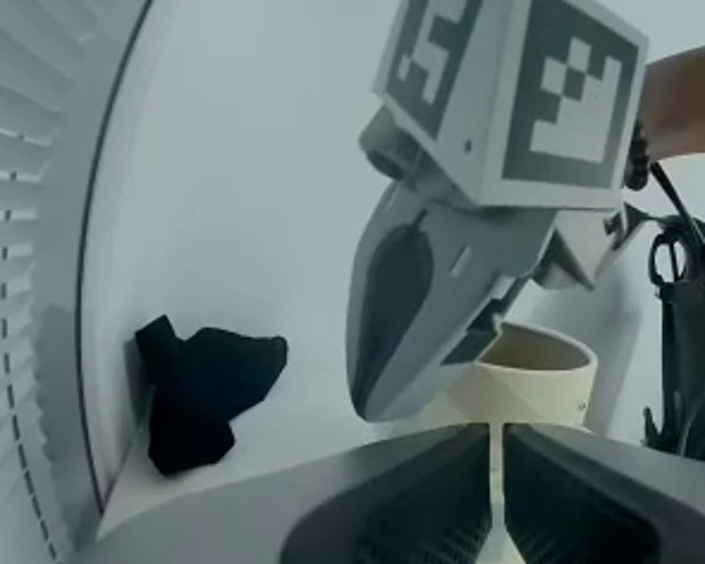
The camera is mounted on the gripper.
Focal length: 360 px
how far is the surface at (402, 333) from the container at pixel (522, 376) in real life
Report lengths in centimeters.
Answer:
Straight line: 11.4cm.
Of the surface at (555, 125) and the container at pixel (522, 376), which is a longer way from the camera?
Answer:
Probably the container at pixel (522, 376).
How far would I have to move to get from the surface at (261, 414) to the surface at (555, 125) in a straight line (centimeters)?
Answer:
Looks like 49.8cm.
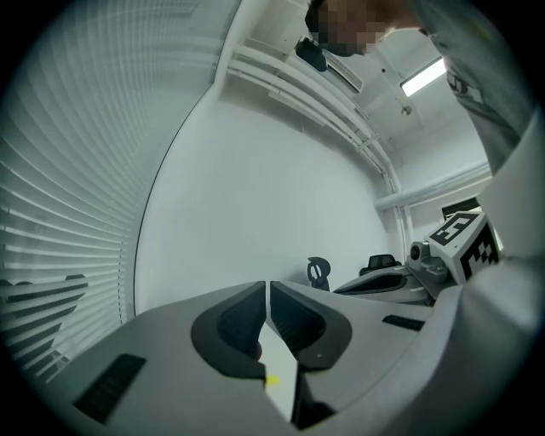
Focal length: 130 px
how far is the surface at (364, 119) from the surface at (246, 124) in real life
Report lengths in centimeters.
Answer:
Straight line: 206.0cm.
Of the surface at (364, 119) and the surface at (298, 184), which is a longer way from the camera?
Answer:
Probably the surface at (364, 119).
How far would I have to move to get from the surface at (251, 180) to the surface at (370, 118) in a straight line (centimeters)?
Answer:
Looks like 239.2cm.
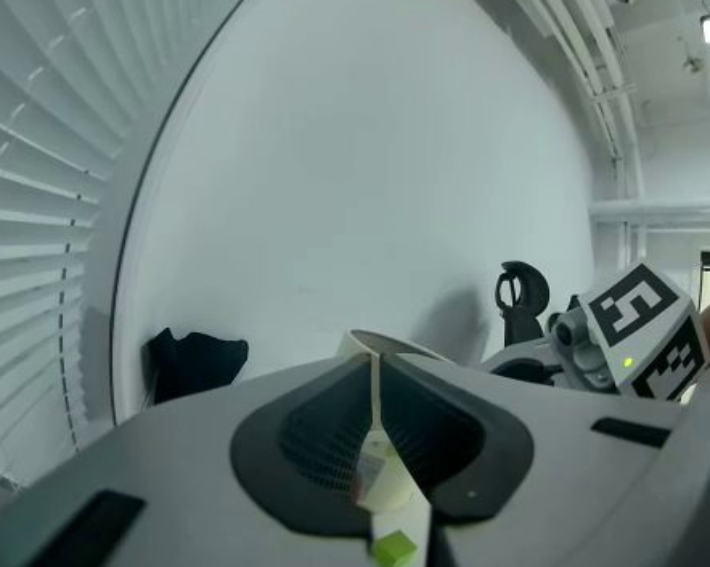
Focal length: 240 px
how far is the surface at (540, 203) from the surface at (497, 58) in real life
Report lengths in centimeters.
Answer:
Straight line: 93.5cm.
Of the surface at (199, 55) and the surface at (497, 58), which is a longer way from the camera?
Answer:
Probably the surface at (497, 58).
How far would I have to move to get from the surface at (493, 187) to the surface at (421, 52) in a straight line (centimeters)?
Answer:
Looks like 68.1cm.
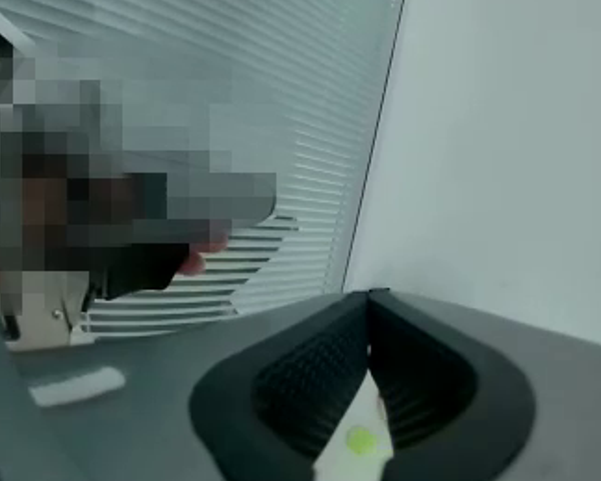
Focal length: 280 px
how far is the surface at (442, 212) from the surface at (525, 311) in real life
Report lengths in centimeters.
Answer:
Straight line: 38.6cm.
How far would I have to move to get from the surface at (434, 47) to the surface at (549, 10) in a straight line (centimeters)?
Answer:
Looks like 44.5cm.
